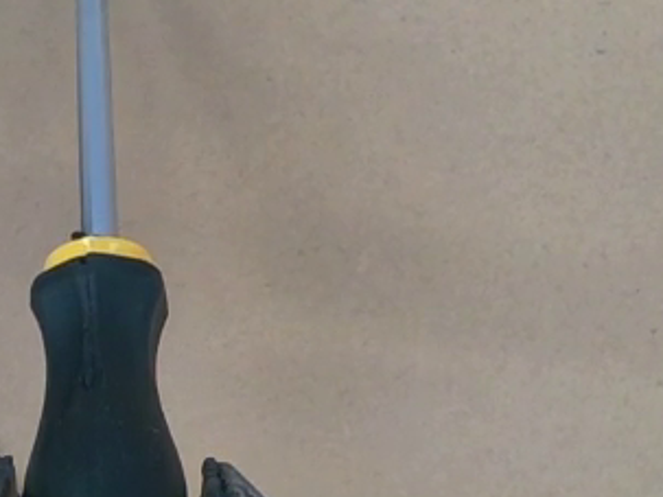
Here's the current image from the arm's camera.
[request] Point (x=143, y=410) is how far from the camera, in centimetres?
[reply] 12.1 centimetres
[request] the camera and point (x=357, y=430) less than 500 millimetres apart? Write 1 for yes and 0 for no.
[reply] 1
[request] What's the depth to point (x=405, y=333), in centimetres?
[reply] 23.0 centimetres
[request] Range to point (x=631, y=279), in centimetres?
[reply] 23.2 centimetres
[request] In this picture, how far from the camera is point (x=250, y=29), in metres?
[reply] 0.214 metres
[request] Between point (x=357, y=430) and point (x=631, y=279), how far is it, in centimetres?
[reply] 7.0 centimetres
